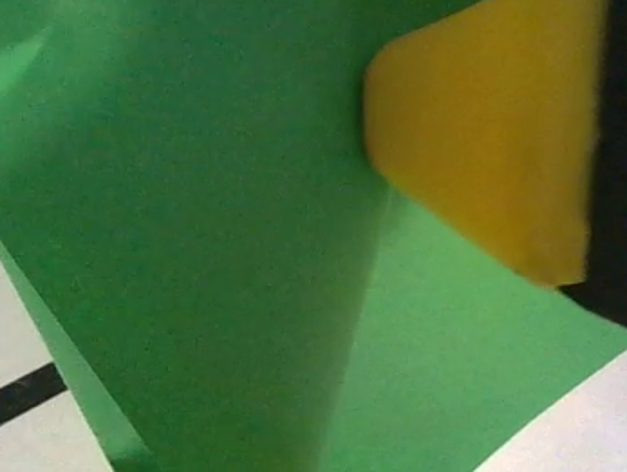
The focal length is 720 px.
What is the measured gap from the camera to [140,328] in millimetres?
85

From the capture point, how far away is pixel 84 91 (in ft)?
0.267

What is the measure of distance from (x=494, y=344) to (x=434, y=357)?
0.043 ft

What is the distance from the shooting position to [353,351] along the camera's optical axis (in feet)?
0.338

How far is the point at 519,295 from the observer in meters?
0.120

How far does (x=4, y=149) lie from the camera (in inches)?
3.08

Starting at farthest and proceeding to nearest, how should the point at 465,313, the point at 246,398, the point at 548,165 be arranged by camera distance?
the point at 465,313, the point at 246,398, the point at 548,165

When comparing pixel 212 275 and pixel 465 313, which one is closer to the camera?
pixel 212 275

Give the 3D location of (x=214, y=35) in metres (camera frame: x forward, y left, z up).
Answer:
(0.088, 0.011, 0.023)

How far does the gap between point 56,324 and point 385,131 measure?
1.85 inches

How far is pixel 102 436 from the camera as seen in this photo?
0.287ft

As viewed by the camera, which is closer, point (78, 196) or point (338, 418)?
point (78, 196)

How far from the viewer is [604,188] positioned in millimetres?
68

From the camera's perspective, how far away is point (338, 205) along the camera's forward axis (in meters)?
0.098

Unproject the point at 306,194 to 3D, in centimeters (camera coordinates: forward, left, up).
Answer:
(9.5, 0.1, 0.5)

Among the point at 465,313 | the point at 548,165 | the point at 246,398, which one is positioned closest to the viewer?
the point at 548,165

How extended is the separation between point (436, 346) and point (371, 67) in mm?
44

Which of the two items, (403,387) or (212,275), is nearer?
(212,275)

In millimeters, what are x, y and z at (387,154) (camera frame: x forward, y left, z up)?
(95, -10, 11)

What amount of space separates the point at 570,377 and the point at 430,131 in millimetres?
66

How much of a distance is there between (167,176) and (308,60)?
0.078ft

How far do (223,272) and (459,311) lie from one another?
0.042m

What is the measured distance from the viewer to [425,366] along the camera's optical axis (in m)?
0.111
